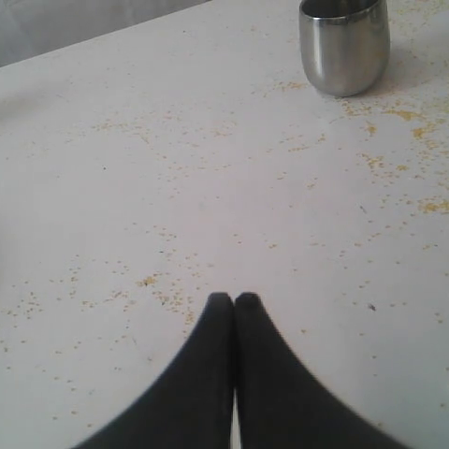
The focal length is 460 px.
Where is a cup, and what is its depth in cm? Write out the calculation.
Position in the image: (345, 35)
Edges: (301, 48), (389, 48)
Size in the image = 389 - 301 = 88 px
Real size ≈ 7.1 cm
Depth = focal length * real size / size in the image = 460 * 7.1 / 88 = 37.1 cm
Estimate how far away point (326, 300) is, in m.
0.264
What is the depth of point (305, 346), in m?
0.246
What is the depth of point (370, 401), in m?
0.218
